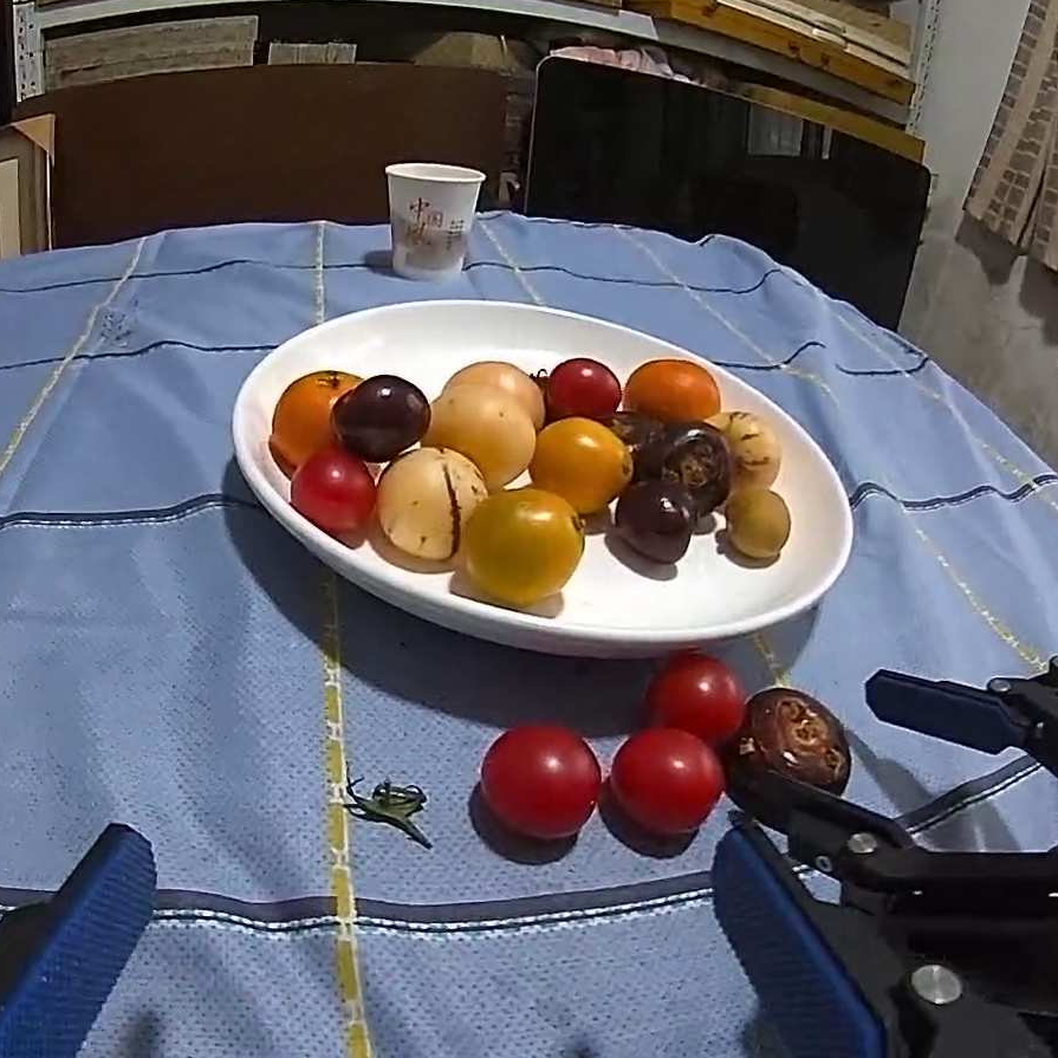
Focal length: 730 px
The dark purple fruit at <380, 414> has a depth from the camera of 23.5 cm.
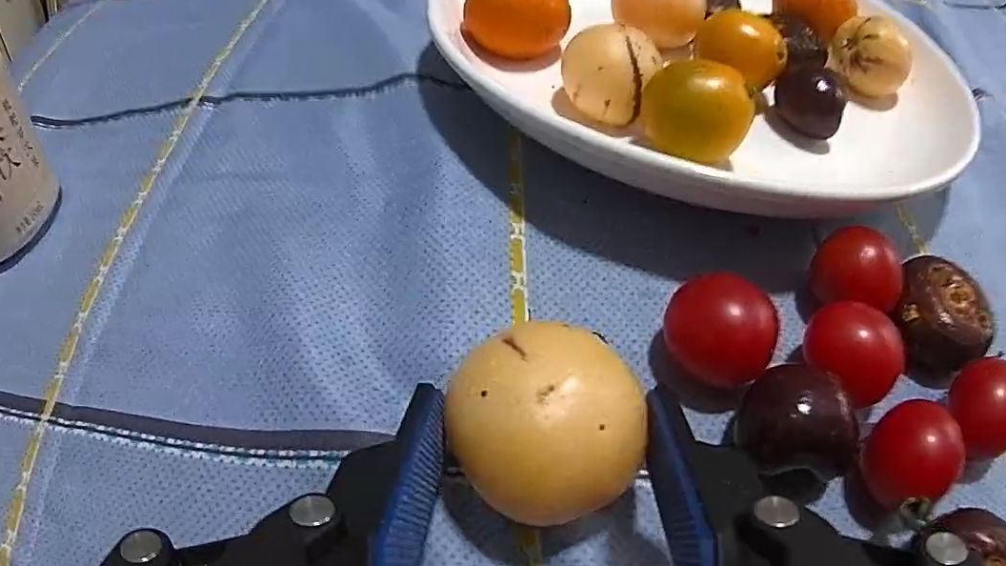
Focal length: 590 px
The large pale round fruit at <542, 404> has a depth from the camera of 10.6 cm.
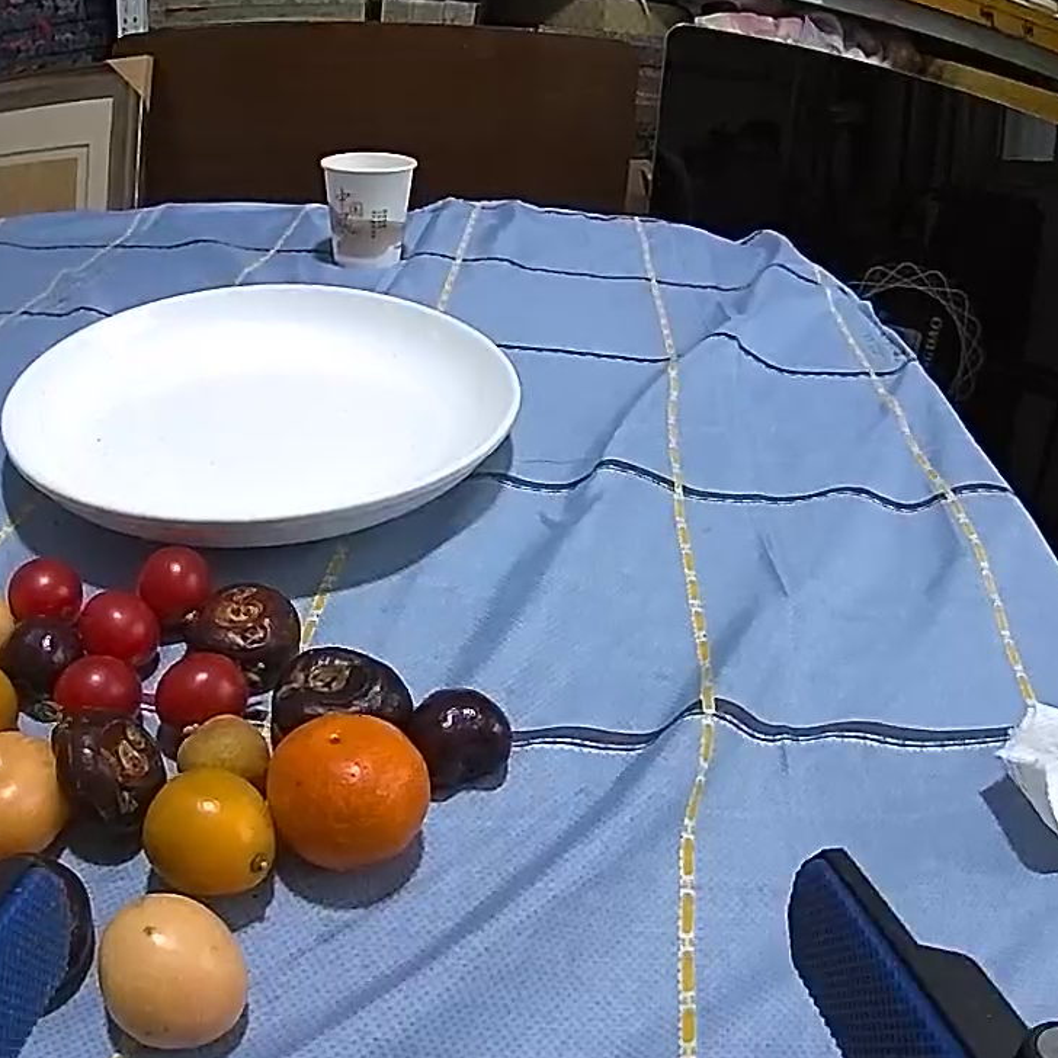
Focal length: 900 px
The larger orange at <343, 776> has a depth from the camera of 24.3 cm.
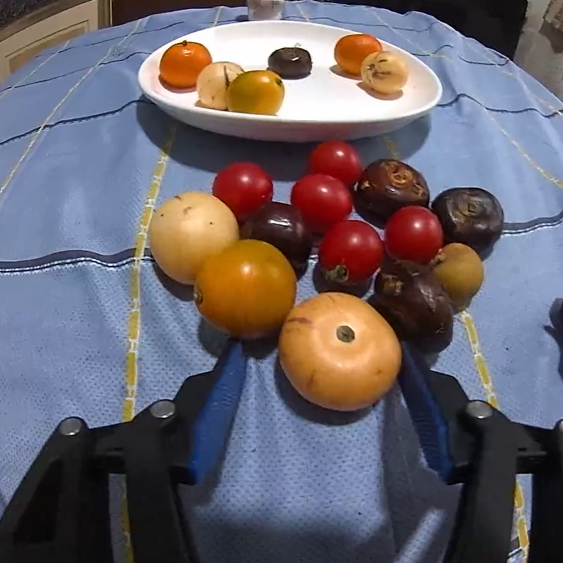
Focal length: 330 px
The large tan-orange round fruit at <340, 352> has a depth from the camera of 10.1 cm.
